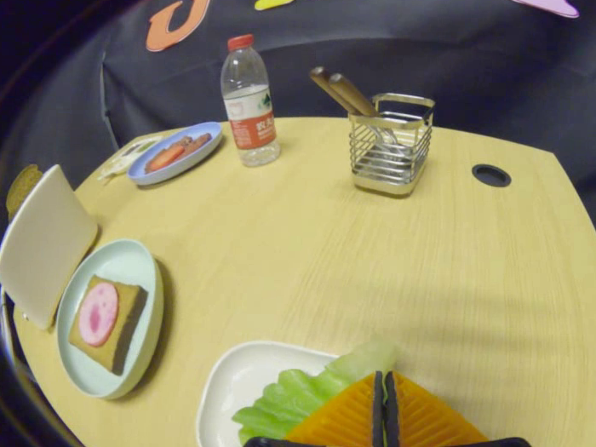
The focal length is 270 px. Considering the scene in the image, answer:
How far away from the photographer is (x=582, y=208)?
221 millimetres

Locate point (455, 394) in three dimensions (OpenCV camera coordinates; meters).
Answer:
(0.097, 0.133, 0.126)

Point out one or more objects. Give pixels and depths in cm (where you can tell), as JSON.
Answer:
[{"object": "bread slice", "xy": [20, 188]}, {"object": "wooden table", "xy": [383, 254], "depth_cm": 24.2}, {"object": "white tray", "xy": [228, 390], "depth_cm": 16.3}, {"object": "wire utensil holder", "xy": [392, 146]}, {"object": "pale green plate", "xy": [131, 263]}, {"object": "leafy greens", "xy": [294, 396]}]

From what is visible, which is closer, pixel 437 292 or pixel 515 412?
pixel 515 412

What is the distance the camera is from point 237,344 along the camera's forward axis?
7.82 inches

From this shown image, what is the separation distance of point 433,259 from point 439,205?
0.290ft

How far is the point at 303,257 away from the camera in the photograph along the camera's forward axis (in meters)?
0.259

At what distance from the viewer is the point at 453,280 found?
0.202m

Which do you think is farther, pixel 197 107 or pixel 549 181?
pixel 197 107

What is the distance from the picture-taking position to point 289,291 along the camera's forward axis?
0.757 feet

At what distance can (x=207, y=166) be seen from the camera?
18.69 inches

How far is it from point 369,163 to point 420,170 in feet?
0.210

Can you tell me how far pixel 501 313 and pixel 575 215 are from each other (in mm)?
221

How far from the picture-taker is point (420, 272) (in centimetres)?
21.8

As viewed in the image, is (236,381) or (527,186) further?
(527,186)

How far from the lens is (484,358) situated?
0.464 ft

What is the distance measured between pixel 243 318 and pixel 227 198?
8.09 inches

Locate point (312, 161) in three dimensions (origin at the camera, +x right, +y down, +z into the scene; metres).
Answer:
(0.017, -0.106, 0.401)
